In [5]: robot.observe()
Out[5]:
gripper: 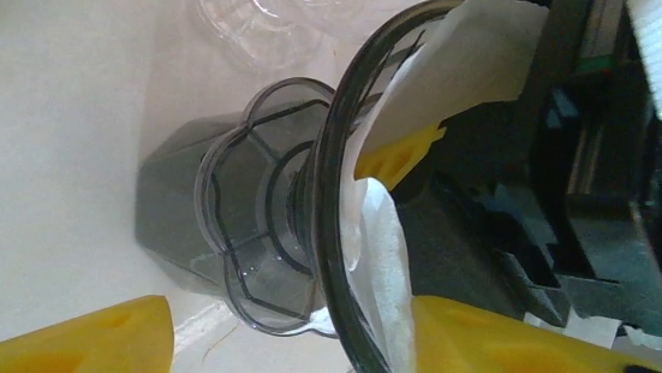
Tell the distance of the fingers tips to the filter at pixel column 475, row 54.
about 0.069 m
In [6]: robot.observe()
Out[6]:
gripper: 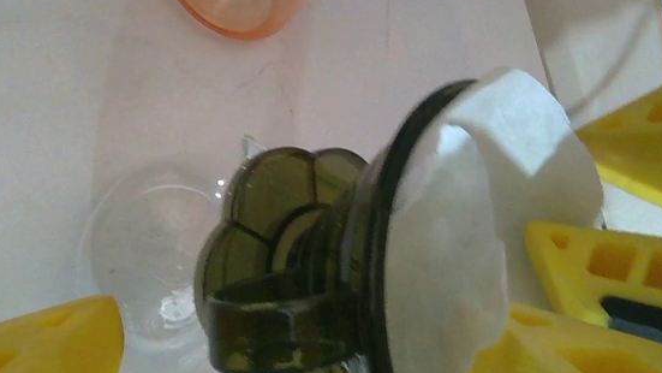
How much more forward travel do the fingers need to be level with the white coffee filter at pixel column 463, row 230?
about 0.008 m
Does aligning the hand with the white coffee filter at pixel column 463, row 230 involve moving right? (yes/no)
yes
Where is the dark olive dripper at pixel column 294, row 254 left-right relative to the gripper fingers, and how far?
right 0.002 m
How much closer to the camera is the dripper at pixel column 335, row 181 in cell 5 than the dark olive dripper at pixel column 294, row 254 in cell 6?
0.069 m
